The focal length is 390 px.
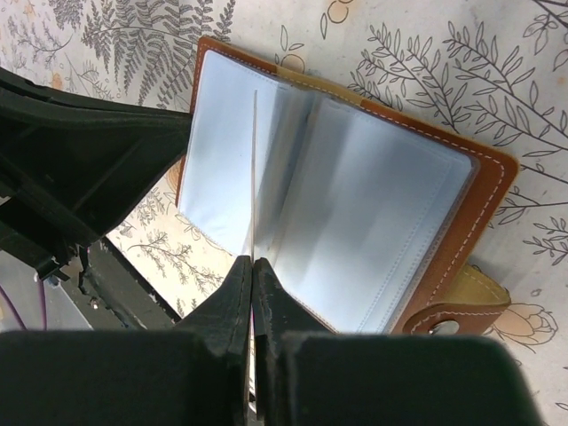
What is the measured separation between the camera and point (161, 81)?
22.7 cm

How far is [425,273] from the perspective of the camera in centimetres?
14.4

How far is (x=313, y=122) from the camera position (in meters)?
0.162

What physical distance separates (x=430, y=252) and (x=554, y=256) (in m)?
0.037

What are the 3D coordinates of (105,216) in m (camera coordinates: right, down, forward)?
(-0.091, 0.002, 0.188)

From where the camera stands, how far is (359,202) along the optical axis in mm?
154

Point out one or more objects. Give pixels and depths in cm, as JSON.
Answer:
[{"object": "gold card", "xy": [256, 177], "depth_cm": 17.6}]

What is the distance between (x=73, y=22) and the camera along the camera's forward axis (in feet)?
0.895

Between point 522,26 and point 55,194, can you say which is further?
point 55,194

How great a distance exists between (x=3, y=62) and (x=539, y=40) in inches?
18.15

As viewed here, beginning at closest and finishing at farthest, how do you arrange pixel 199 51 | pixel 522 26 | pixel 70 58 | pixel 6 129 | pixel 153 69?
pixel 522 26 → pixel 6 129 → pixel 199 51 → pixel 153 69 → pixel 70 58

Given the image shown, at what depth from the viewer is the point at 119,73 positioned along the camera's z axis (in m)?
0.253

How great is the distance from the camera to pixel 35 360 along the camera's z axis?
1.19 inches

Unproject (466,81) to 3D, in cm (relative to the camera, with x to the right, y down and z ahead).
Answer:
(6.0, -4.4, 13.2)

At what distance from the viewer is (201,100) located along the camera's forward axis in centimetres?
18.8

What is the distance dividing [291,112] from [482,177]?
76 millimetres

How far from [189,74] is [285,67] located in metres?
0.067

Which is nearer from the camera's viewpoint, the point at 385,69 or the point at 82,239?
the point at 385,69
